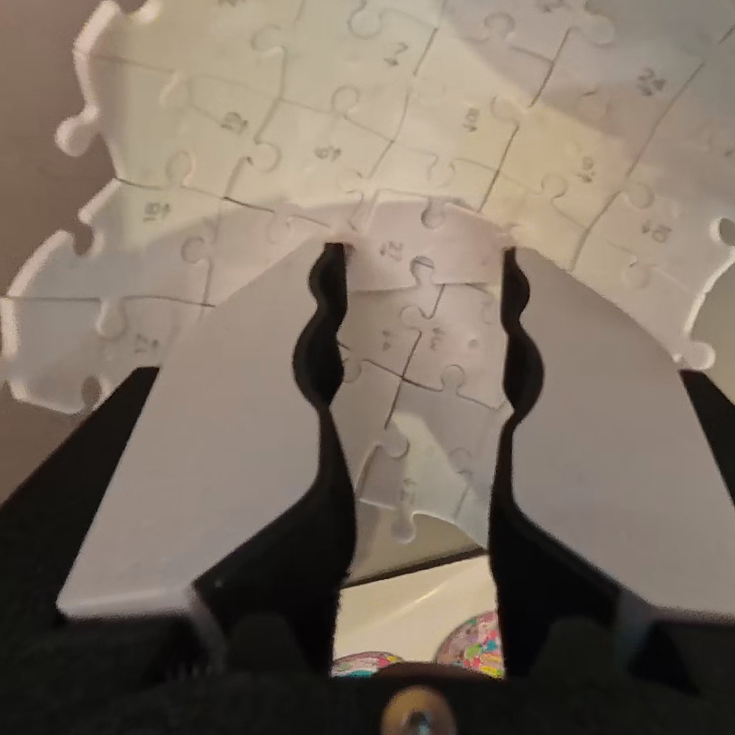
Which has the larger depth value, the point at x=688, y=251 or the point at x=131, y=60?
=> point at x=688, y=251
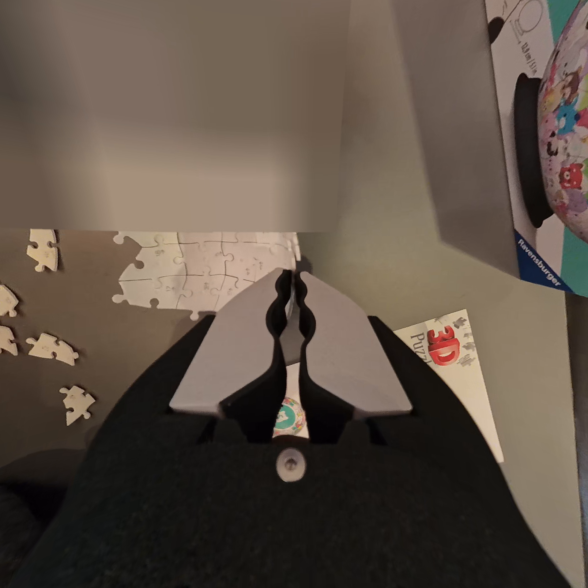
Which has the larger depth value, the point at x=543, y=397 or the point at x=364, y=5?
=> point at x=543, y=397
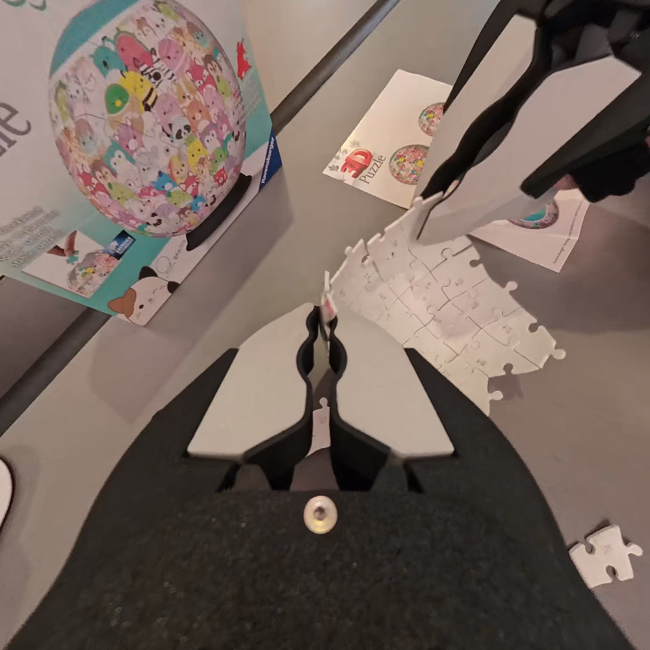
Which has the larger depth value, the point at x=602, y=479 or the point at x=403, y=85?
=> point at x=403, y=85
